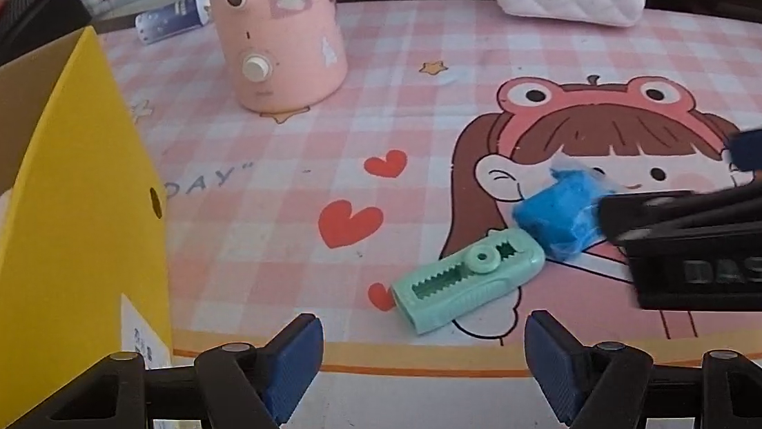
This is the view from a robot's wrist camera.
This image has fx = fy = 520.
Q: Which way, up or down in the image, would the mint-green crocodile-shaped clip have to slide to end up at the open yellow cardboard box seen at (81,206)?
A: Up
Q: The mint-green crocodile-shaped clip is the target. Which way does the open yellow cardboard box seen at (81,206) have to move in the image to reach it, right or left?
A: Right
Q: To end up at the open yellow cardboard box seen at (81,206), should the blue wrapped packet be nudged left or right?
A: Left
Q: So the gripper opens to 0.5 inches. Is the mint-green crocodile-shaped clip narrow enough for it? (Y/N)
A: N
